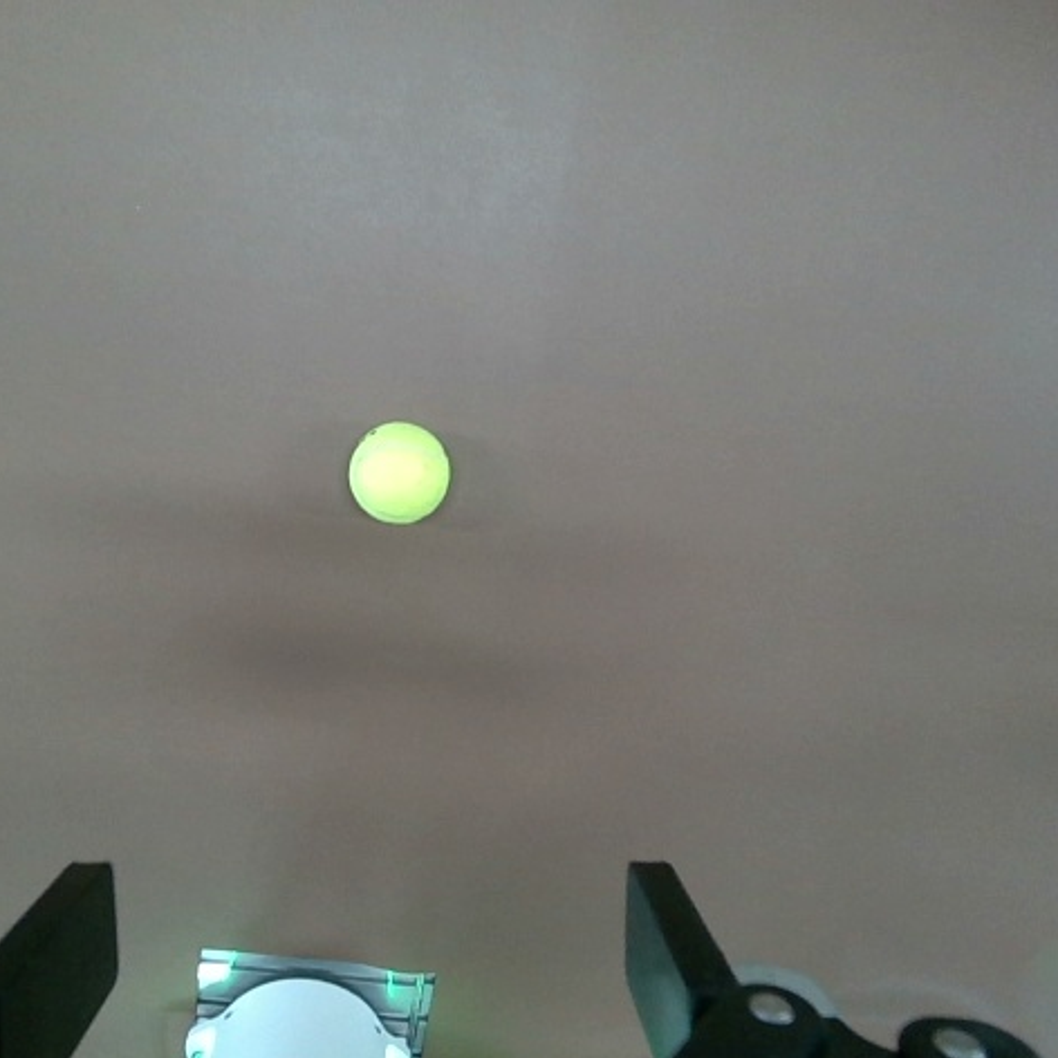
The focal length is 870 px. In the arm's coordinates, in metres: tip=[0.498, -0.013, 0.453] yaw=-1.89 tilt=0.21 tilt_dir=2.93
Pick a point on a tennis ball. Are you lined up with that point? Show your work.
Tennis ball: at (400, 476)
Where the gripper would land: (396, 457)
Offset right in the picture ≈ 0.002 m
Offset up in the picture ≈ -0.012 m
Picture right, in the arm's axes = (cos(yaw), sin(yaw)) = (cos(-1.89), sin(-1.89)) = (-0.314, -0.949)
Picture up, in the arm's axes = (-sin(yaw), cos(yaw)) = (0.949, -0.314)
Move = offset right × picture right + offset up × picture up = 0.002 × (-0.314, -0.949) + (-0.012) × (0.949, -0.314) = (-0.012, 0.002) m
New position = tip + move = (0.498, -0.013) + (-0.012, 0.002) = (0.486, -0.011) m
Distance to move = √((-0.012)² + 0.002²) = 0.012 m
Lined up (within 0.02 m)? 0.012 < 0.02, so yes
